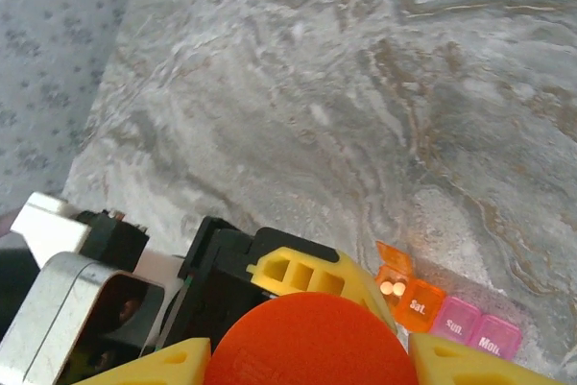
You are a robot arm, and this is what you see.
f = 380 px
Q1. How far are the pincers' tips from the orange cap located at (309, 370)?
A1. 11 mm

